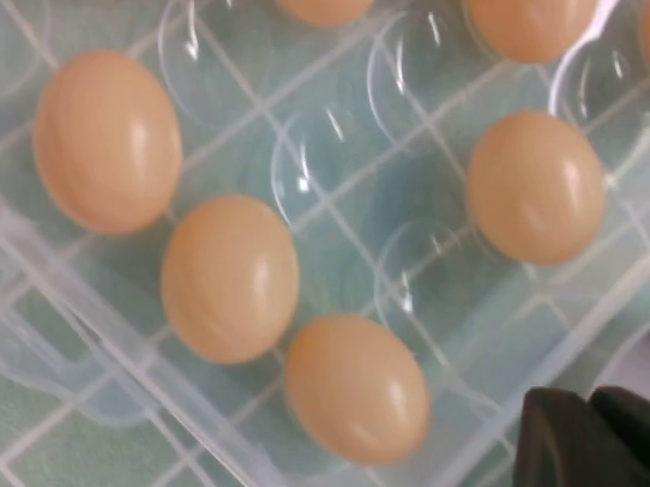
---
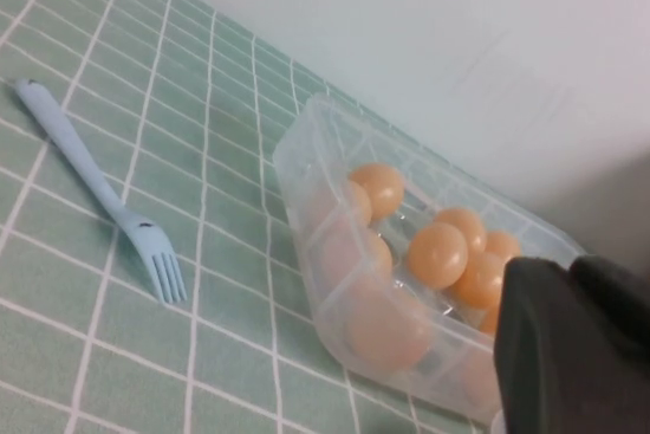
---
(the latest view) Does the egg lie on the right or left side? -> Right.
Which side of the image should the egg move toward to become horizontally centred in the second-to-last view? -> Right.
